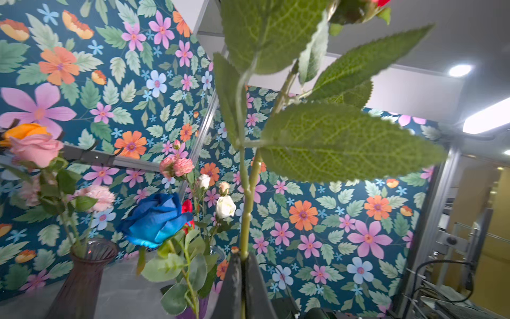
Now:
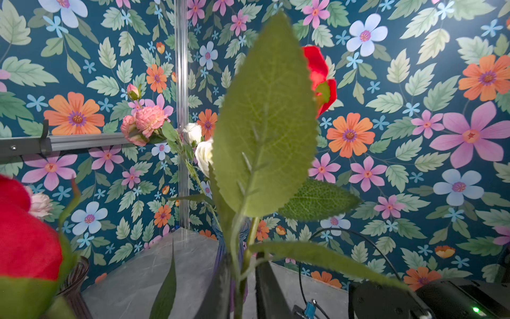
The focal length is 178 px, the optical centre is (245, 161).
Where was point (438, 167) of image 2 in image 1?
[350, 253]
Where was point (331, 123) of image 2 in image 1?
[294, 203]
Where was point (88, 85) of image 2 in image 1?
[147, 129]
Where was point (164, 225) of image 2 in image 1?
hidden
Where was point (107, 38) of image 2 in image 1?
[169, 105]
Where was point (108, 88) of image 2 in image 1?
[156, 132]
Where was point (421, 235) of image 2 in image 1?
[337, 301]
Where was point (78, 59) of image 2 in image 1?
[149, 113]
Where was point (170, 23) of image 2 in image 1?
[206, 101]
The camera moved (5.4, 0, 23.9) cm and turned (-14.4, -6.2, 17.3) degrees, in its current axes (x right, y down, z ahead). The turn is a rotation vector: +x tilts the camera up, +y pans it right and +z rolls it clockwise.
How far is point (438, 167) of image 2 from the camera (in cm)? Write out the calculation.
In image 1: (350, 253)
Lens distortion: small, but non-square pixels can throw off triangulation
Depth ≈ 45.2 cm
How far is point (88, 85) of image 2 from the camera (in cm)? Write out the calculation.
In image 1: (147, 129)
Lens distortion: small
With the camera's turn undone = (147, 129) rotated by (14.4, 6.2, -17.3) degrees = (154, 113)
Parallax in x = 154 − 88 = 66 px
Pixels from centre = 154 − 245 = -91 px
Depth = (focal length × move right − pixels from centre × move ahead) ÷ parallax = (178 × 5.4 − (-91) × 23.9) ÷ 66 = (961.2 − (-2174.9)) ÷ 66 = 3136.1 ÷ 66 = 47.5 cm
